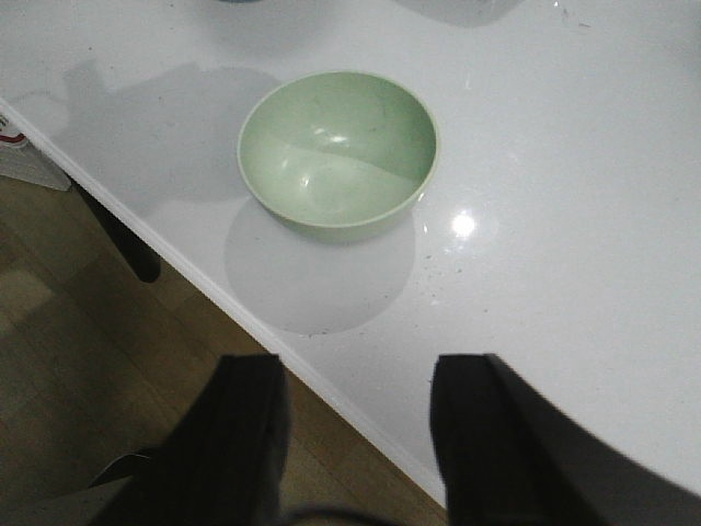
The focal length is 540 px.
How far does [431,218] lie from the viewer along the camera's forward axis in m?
0.39

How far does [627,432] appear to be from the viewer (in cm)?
31.7

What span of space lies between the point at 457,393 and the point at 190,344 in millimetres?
1161

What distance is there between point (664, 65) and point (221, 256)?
0.40 meters

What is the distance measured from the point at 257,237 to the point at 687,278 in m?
0.29

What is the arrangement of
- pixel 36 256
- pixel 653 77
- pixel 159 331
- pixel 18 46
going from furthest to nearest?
pixel 36 256, pixel 159 331, pixel 18 46, pixel 653 77

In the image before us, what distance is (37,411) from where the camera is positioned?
1125 millimetres

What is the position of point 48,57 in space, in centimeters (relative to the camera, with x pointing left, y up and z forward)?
(27.0, 17.5, 49.3)

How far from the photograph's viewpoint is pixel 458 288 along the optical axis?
0.37 metres

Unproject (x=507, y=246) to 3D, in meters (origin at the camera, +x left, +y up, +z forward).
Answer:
(-0.113, 0.003, 0.381)

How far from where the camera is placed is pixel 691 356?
338mm

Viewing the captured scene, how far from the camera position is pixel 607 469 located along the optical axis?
0.241ft

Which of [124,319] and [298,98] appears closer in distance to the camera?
[298,98]

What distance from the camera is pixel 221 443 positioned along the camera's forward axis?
0.273 feet

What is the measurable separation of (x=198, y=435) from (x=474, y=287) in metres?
0.30

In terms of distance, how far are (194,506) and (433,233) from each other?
0.33 meters

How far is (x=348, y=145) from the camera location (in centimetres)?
41.0

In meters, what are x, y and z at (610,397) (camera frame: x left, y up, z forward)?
(-0.159, -0.088, 0.327)

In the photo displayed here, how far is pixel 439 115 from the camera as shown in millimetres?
443

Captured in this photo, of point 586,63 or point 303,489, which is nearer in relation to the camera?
point 586,63

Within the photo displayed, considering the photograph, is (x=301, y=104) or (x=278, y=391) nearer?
(x=278, y=391)

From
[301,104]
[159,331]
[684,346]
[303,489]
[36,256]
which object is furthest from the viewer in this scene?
[36,256]

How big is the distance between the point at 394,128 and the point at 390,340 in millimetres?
153
